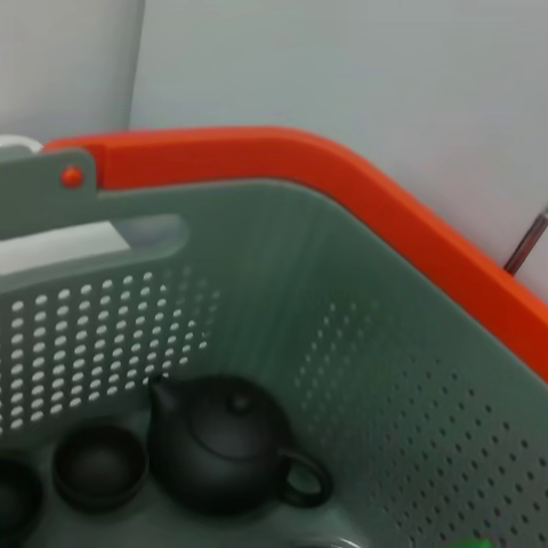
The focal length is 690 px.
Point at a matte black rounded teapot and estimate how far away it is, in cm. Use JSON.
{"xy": [222, 451], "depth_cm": 35.7}
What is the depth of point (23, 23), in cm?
53.5
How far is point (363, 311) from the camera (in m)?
0.346
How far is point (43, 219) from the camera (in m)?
0.280
